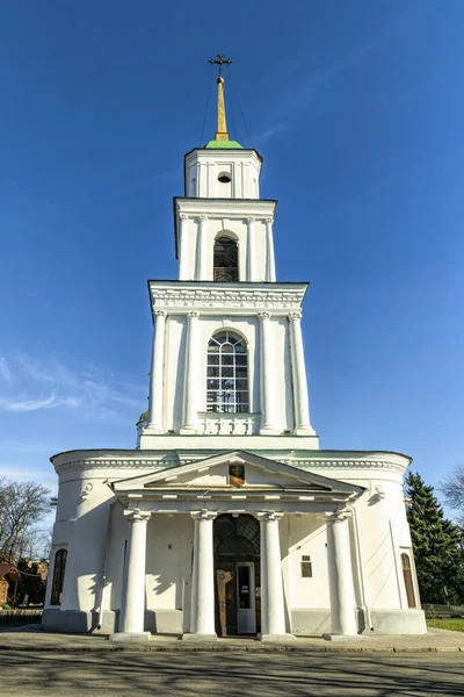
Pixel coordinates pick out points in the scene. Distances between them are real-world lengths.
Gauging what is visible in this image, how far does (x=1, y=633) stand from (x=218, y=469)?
329 inches

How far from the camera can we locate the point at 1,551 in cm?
4941

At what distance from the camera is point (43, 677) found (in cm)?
957

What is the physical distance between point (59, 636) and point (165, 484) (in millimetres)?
5312

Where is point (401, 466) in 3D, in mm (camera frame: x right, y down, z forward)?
(6250, 4330, 20031)

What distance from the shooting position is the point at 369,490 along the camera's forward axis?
1916 centimetres

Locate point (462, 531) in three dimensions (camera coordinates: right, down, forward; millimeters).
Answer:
(16699, 13250, 39500)

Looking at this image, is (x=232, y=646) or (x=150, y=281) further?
(x=150, y=281)

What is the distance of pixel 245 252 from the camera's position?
25.3m

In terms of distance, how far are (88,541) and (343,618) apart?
27.9 ft

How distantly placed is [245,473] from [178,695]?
916 centimetres

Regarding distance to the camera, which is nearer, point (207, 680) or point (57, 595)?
point (207, 680)

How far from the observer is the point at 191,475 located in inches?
669

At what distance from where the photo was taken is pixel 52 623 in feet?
57.3

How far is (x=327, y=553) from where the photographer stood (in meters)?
16.7

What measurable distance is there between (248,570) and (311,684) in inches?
354

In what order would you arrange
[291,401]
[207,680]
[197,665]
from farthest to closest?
[291,401] → [197,665] → [207,680]

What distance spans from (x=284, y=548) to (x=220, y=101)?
25.4 m

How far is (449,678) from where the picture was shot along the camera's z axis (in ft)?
32.2

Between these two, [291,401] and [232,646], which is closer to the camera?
[232,646]

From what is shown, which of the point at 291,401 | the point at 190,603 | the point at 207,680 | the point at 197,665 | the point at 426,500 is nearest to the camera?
the point at 207,680

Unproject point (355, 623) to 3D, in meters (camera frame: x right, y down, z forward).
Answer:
(3.56, 7.90, 15.68)

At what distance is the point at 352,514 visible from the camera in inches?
734
